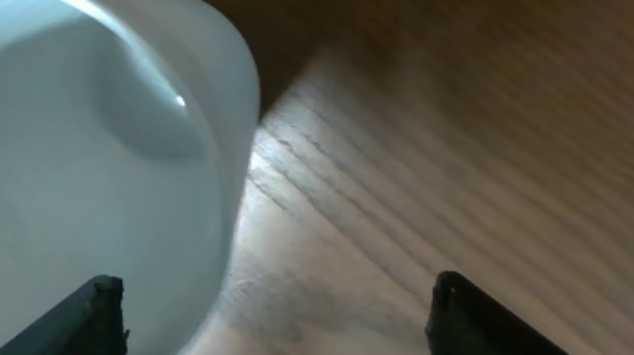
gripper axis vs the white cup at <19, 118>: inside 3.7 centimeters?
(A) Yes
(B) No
(B)
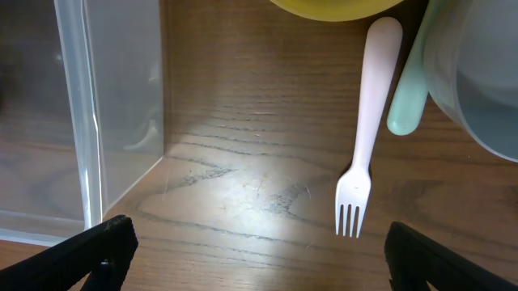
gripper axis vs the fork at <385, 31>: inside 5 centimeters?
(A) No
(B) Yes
(A)
